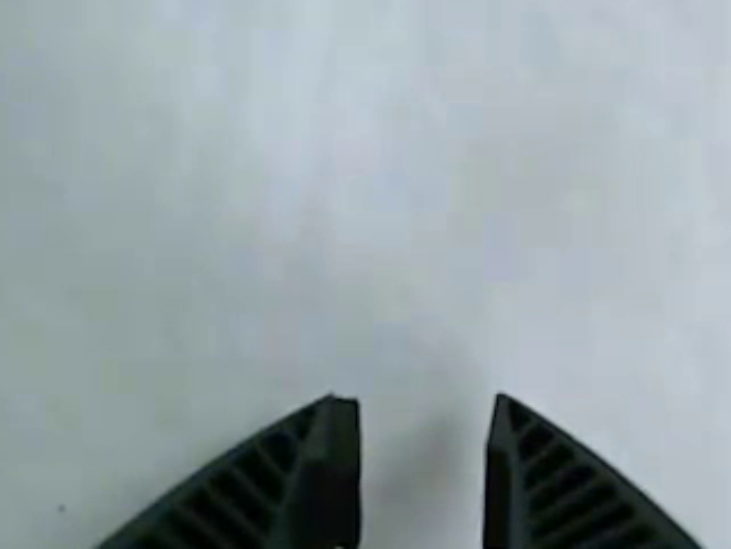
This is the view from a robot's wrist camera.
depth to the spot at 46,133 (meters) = 0.145
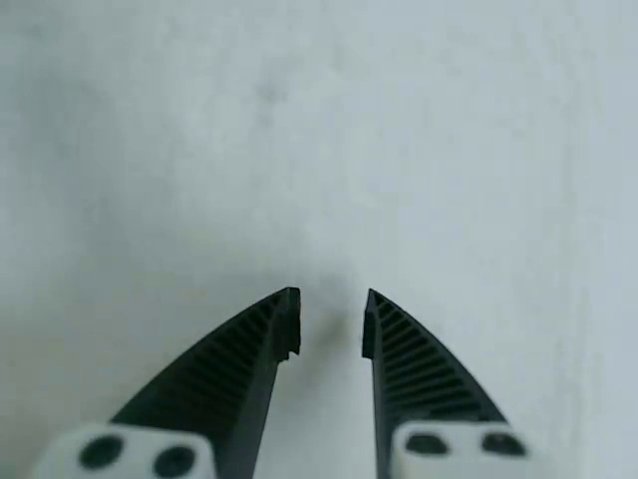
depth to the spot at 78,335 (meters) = 0.146
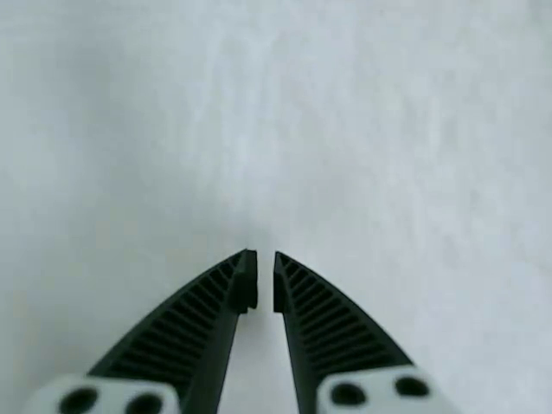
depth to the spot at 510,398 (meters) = 0.127
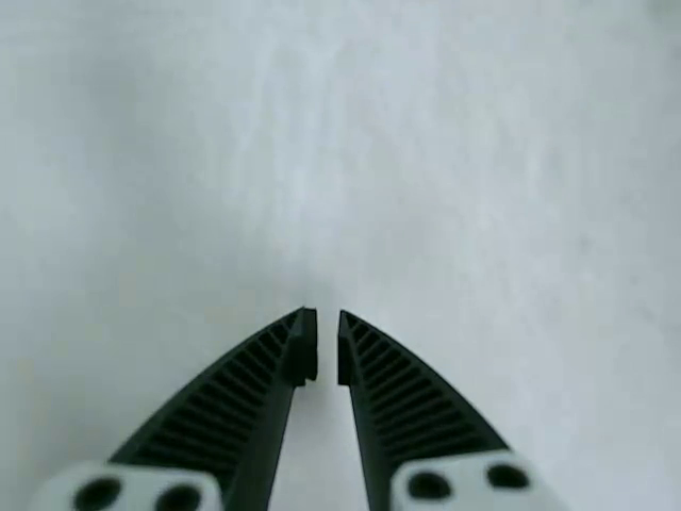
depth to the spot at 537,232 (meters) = 0.133
